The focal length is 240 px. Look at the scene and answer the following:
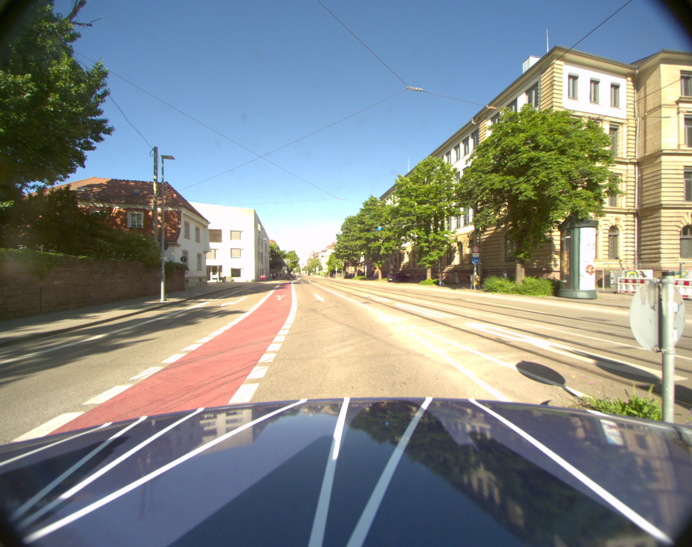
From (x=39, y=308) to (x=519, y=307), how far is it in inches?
792

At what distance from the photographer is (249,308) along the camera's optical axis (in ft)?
39.9

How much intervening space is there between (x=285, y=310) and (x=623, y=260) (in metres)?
29.9

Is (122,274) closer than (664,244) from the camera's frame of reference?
Yes

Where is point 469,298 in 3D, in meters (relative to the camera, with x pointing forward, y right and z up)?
(15.16, 7.63, -1.40)

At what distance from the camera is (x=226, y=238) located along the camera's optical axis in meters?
44.5

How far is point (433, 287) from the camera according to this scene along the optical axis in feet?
84.3

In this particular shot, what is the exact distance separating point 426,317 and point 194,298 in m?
16.1

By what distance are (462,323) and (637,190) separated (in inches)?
1102

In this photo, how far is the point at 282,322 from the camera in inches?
340

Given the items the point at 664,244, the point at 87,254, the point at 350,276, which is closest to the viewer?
the point at 87,254

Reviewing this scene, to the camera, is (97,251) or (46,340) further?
(97,251)

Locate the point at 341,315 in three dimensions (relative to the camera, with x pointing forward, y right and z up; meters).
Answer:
(9.80, -0.26, -1.57)

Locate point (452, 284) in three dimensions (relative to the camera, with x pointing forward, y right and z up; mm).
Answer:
(28288, 12264, -912)

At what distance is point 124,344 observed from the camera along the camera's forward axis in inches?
253

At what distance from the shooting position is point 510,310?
34.2 ft

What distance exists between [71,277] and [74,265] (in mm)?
555

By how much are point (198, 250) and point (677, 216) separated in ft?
150

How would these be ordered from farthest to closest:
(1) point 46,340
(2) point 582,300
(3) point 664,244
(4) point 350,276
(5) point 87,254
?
(4) point 350,276
(3) point 664,244
(2) point 582,300
(5) point 87,254
(1) point 46,340

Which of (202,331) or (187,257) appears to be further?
(187,257)

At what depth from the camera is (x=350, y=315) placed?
31.8 ft

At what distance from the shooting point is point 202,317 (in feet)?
33.5

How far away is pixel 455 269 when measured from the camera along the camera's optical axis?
32487 millimetres
